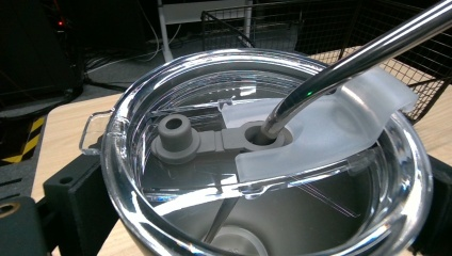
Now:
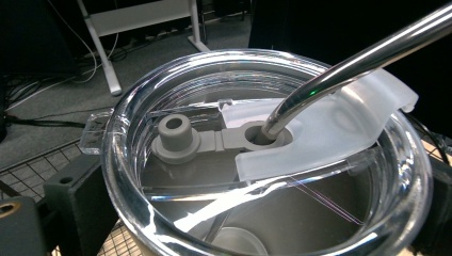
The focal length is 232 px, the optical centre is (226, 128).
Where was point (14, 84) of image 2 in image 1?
[90, 56]
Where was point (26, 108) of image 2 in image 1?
[98, 74]
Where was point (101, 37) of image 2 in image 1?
[167, 25]
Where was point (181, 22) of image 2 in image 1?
[235, 23]
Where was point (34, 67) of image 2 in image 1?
[111, 42]
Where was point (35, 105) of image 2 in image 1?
[106, 73]
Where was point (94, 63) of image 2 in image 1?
[156, 47]
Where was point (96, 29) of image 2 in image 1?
[165, 17]
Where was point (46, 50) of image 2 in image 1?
[124, 28]
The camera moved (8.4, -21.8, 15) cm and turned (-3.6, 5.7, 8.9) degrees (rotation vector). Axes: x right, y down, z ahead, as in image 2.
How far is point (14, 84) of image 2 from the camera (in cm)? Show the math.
Match in image 1: (90, 56)
Lens distortion: small
Corrected for the turn = (90, 56) rotated by (3.6, -5.7, -8.9) degrees = (42, 60)
Disparity in x = 42 − 14 = 28 px
Pixels from centre = 42 − 226 = -184 px
Depth = (focal length × move right − pixels from centre × move ahead) ÷ disparity = (232 × 8.4 − (-184) × 15) ÷ 28 = (1948.8 − (-2760)) ÷ 28 = 4708.8 ÷ 28 = 168.2 cm
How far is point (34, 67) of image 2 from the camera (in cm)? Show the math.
Match in image 1: (111, 42)
Lens distortion: small
Corrected for the turn = (111, 42) rotated by (3.6, -5.7, -8.9) degrees = (63, 42)
Disparity in x = 63 − 34 = 29 px
Pixels from centre = 63 − 226 = -163 px
Depth = (focal length × move right − pixels from centre × move ahead) ÷ disparity = (232 × 8.4 − (-163) × 15) ÷ 29 = (1948.8 − (-2445)) ÷ 29 = 4393.8 ÷ 29 = 151.5 cm
